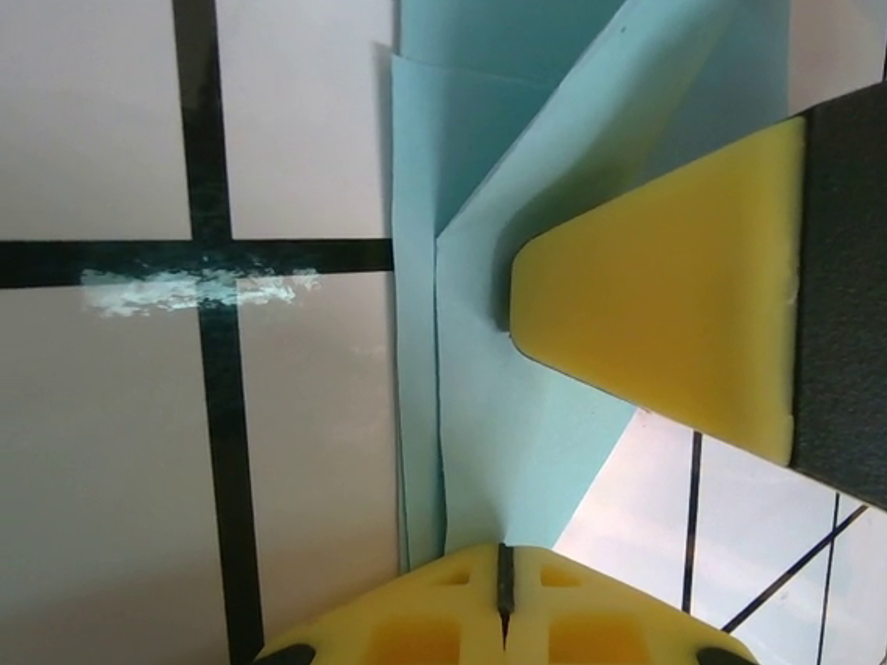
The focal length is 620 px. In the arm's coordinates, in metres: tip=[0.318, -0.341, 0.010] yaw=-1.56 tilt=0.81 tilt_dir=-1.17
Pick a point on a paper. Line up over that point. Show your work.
Paper: at (524, 439)
Spot straight below the gripper: (487, 568)
Offset right in the picture ~ 0.007 m
Offset up in the picture ~ 0.020 m
Picture right, in the arm's axes = (cos(yaw), sin(yaw)) = (cos(-1.56), sin(-1.56)) = (0.011, -1.000)
Picture up, in the arm's axes = (-sin(yaw), cos(yaw)) = (1.000, 0.011)
Move = offset right * picture right + offset up * picture up = 0.007 * (0.011, -1.000) + 0.020 * (1.000, 0.011) = (0.020, -0.007) m
Goal = tip + move = (0.318, -0.341) + (0.020, -0.007) = (0.338, -0.348) m
Distance to move = sqrt(0.020**2 + (-0.007)**2) = 0.021 m
Lined up before moving (within 0.02 m)? 0.021 >= 0.02, so no
